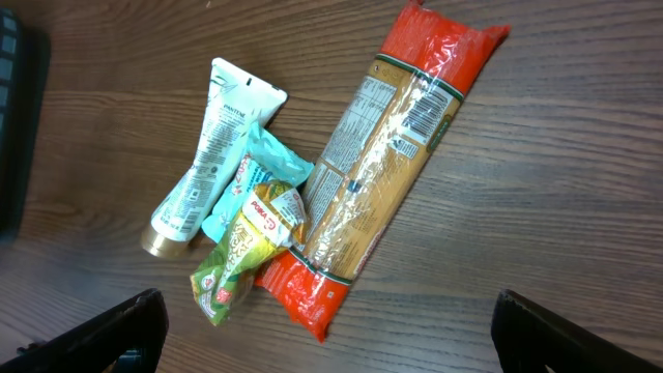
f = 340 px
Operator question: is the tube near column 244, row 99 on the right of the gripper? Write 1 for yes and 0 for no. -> 0
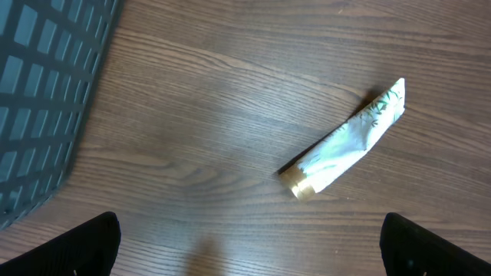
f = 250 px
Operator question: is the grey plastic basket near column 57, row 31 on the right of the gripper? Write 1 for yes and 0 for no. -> 0
